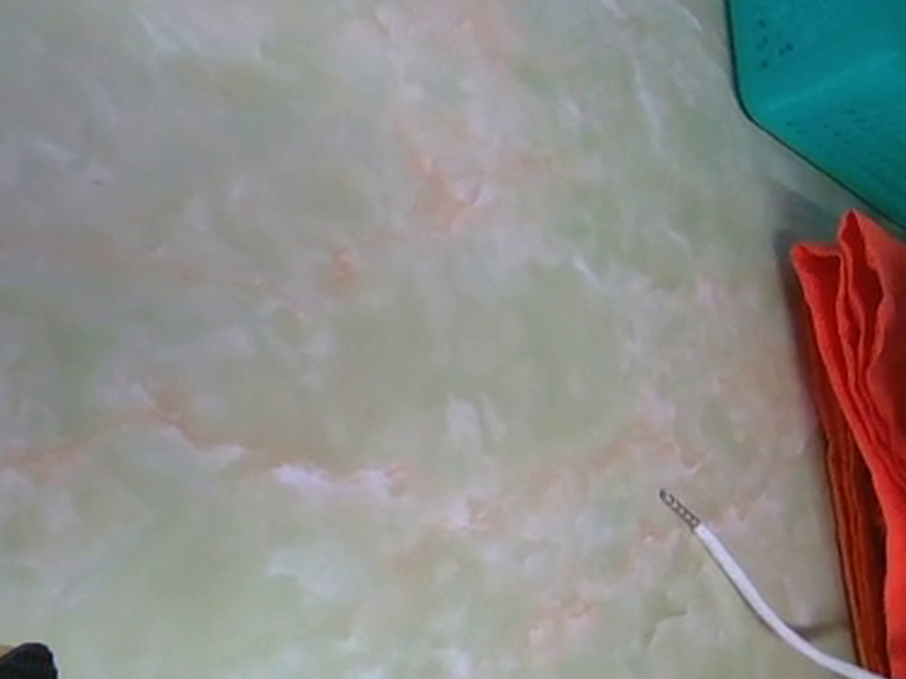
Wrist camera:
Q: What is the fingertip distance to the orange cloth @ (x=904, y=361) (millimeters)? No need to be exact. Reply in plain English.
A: Straight-line range from the fingertips to the orange cloth @ (x=904, y=361): 390 mm.
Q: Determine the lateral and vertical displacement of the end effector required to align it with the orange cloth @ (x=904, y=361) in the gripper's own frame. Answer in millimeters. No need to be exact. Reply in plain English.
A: The in-plane displacement from the gripper axis to the orange cloth @ (x=904, y=361) amounts to 178 mm right and 149 mm down.
